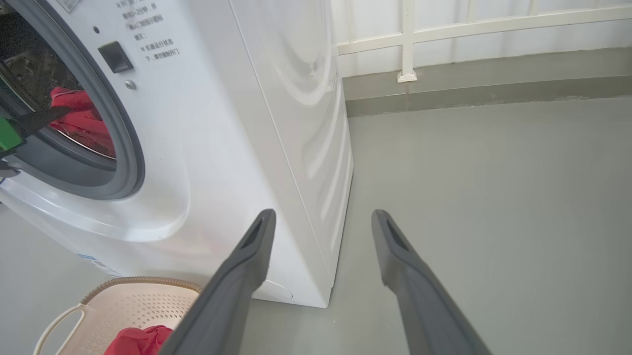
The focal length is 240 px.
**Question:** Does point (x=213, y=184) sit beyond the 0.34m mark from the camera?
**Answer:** nope

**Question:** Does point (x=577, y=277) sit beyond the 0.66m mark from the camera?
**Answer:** nope

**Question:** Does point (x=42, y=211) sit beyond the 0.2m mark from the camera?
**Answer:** yep

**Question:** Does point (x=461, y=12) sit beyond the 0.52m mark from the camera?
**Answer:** yep

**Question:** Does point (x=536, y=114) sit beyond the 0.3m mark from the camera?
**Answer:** yep

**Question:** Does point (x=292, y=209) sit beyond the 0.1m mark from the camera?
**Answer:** yep

